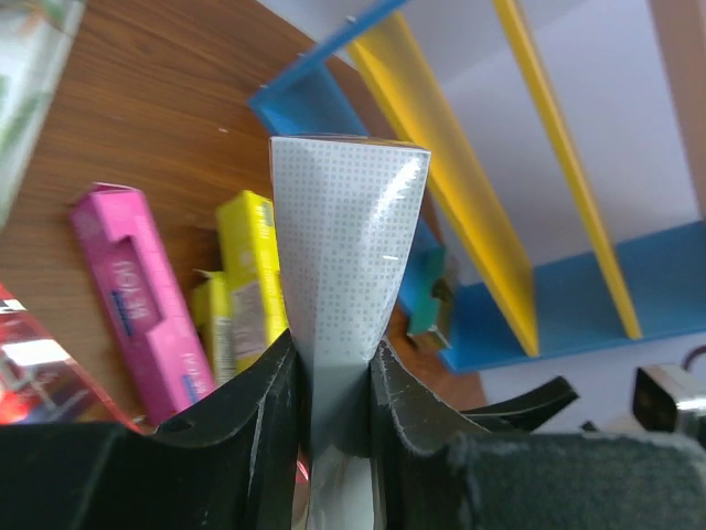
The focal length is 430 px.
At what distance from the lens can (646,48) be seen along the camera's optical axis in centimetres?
71.0

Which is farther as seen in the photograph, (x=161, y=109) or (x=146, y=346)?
(x=161, y=109)

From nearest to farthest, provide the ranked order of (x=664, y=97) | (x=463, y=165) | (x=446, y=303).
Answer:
(x=463, y=165) → (x=446, y=303) → (x=664, y=97)

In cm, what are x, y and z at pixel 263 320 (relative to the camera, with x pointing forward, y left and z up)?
(30.6, 6.9, -3.7)

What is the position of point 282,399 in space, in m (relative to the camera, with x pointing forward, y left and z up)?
(0.095, 0.017, -0.029)

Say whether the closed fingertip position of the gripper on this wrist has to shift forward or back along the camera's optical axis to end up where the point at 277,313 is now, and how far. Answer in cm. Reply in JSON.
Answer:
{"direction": "forward", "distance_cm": 16.4}

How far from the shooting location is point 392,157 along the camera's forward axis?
9.7 cm

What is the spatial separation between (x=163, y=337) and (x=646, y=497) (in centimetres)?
29.3

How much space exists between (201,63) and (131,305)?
0.28 meters

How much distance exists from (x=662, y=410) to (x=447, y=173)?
0.34 meters

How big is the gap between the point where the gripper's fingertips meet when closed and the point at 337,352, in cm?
4.0

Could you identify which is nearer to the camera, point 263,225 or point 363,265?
point 363,265

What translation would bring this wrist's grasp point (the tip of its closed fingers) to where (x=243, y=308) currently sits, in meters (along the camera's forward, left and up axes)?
(0.171, 0.079, -0.005)

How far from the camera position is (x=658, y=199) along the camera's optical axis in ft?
2.35

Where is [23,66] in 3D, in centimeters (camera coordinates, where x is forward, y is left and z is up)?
(28.8, 22.7, 13.6)

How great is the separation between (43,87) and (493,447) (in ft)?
1.20

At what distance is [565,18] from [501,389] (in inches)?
27.53

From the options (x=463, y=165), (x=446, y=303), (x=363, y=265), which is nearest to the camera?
(x=363, y=265)

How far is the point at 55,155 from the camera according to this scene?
0.29 metres

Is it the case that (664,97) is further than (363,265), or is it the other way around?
(664,97)

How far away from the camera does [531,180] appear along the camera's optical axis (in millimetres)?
837

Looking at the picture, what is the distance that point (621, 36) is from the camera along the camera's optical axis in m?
0.73

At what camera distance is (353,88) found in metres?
0.70

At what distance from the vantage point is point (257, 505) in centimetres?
7.3

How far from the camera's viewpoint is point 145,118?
0.36 meters

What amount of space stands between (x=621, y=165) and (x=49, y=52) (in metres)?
0.81

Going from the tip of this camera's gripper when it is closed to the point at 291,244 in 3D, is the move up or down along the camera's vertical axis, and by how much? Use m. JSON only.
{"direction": "up", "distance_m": 0.030}
